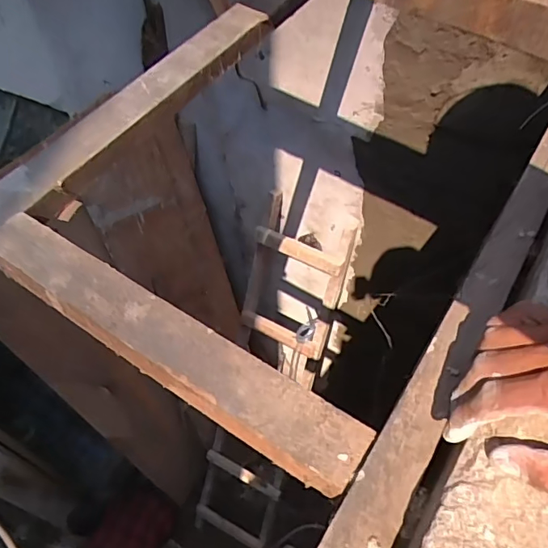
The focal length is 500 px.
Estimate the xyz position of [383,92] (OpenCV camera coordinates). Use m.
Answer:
(0.283, -0.470, 1.294)

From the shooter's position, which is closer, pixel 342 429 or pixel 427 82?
pixel 342 429

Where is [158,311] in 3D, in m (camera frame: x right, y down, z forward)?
(-0.105, 0.034, 0.455)

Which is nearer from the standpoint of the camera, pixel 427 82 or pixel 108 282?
pixel 108 282

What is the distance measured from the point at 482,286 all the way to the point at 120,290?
13.20 inches

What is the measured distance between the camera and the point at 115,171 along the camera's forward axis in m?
1.599

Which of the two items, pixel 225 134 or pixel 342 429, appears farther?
pixel 225 134

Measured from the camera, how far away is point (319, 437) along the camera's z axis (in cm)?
38.6

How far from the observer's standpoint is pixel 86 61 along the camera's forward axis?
1435 mm

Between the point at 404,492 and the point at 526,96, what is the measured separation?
1.090 m

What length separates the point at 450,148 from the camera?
132.3 cm

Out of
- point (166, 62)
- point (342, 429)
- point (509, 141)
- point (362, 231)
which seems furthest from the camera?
point (362, 231)

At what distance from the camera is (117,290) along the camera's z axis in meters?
0.467

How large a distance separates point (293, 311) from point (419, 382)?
2.090 m

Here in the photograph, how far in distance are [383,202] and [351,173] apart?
134 millimetres

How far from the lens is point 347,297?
2120mm

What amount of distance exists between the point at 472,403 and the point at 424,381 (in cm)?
9.5

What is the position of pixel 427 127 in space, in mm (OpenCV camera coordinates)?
(393, -377, 1287)

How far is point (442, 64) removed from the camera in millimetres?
1174

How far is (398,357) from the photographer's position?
2.296m

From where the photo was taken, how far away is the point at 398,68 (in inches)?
48.21

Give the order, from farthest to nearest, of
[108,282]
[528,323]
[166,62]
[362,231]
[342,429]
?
[362,231] > [166,62] > [108,282] > [342,429] > [528,323]

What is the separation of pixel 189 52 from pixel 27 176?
0.291 m
